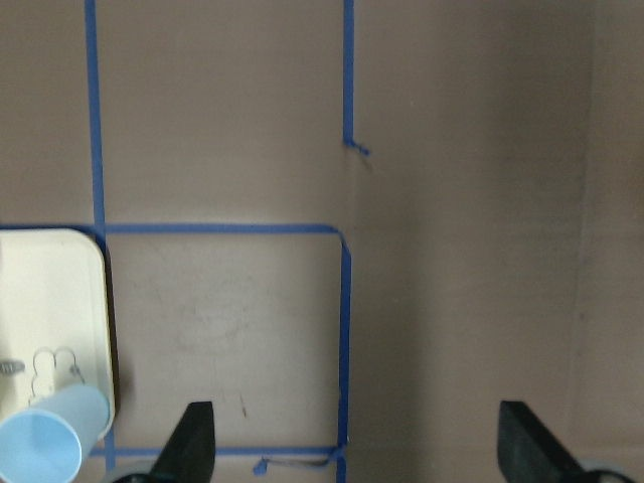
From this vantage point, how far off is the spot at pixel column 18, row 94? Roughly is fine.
45 cm.
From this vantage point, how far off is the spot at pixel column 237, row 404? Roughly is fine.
47 cm.
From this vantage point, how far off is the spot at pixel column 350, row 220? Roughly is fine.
46 cm.
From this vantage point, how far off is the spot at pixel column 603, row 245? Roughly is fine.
47 cm.
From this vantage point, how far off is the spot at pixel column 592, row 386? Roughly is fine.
48 cm.
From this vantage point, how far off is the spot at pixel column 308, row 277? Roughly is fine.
46 cm.
